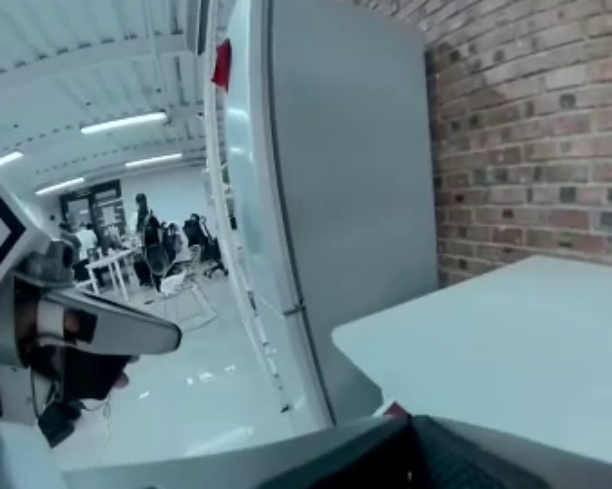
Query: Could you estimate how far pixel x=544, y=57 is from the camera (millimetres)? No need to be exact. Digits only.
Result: 453
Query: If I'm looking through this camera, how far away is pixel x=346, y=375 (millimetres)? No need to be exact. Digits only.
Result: 771
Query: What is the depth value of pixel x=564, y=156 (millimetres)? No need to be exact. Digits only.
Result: 455
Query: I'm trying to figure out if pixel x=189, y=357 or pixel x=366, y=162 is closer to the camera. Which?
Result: pixel x=366, y=162
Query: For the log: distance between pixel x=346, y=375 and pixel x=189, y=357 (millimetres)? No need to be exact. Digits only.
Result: 1890
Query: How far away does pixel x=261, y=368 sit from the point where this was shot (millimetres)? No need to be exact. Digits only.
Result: 1829
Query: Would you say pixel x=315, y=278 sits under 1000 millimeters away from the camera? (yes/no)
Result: yes
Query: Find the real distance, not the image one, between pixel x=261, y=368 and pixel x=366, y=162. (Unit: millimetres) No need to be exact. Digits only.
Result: 1588
